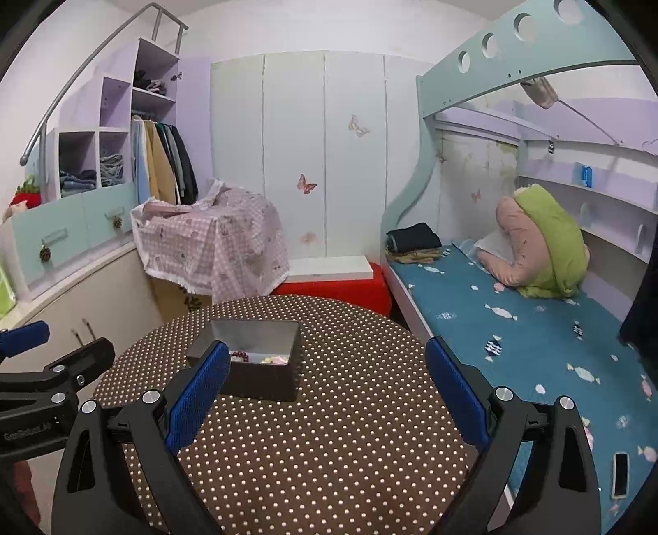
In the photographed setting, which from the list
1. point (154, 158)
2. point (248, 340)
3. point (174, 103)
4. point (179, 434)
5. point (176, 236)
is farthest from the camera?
point (174, 103)

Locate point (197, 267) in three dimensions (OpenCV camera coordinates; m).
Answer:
(-0.514, -0.027, 0.946)

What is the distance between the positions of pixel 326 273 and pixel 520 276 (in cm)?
110.9

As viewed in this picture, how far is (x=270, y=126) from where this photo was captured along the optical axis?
143.9 cm

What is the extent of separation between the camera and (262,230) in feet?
4.42

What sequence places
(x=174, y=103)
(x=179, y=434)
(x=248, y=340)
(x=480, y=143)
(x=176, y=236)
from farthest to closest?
1. (x=480, y=143)
2. (x=174, y=103)
3. (x=176, y=236)
4. (x=248, y=340)
5. (x=179, y=434)

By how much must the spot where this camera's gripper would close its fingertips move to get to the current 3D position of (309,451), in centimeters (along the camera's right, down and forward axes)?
(-1.8, 16.1, 10.6)

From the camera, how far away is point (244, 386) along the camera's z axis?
0.30 meters

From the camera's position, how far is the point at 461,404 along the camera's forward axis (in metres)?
0.07

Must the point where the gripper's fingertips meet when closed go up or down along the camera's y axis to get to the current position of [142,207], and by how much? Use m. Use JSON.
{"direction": "up", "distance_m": 0.337}

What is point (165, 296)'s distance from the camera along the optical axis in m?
1.08

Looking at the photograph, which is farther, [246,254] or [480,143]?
[480,143]

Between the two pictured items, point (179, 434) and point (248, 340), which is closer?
point (179, 434)

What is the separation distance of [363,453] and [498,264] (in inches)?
55.35

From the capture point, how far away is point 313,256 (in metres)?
1.79

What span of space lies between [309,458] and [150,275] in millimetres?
1066

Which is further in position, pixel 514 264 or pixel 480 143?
pixel 480 143

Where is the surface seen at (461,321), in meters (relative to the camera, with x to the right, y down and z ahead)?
(0.556, 0.192, 0.916)

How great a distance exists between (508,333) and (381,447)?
878 mm

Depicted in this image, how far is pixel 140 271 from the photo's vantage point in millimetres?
972

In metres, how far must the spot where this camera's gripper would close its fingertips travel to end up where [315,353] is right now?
0.28

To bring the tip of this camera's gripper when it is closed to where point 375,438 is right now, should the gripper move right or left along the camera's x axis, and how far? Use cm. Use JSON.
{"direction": "right", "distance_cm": 5.8}

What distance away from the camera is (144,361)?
359 mm

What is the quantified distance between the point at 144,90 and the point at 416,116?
1.72 m

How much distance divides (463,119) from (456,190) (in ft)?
1.76

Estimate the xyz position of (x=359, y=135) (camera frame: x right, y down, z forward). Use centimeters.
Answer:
(22.7, -90.3, 147.3)

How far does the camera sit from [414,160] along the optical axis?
1.53 metres
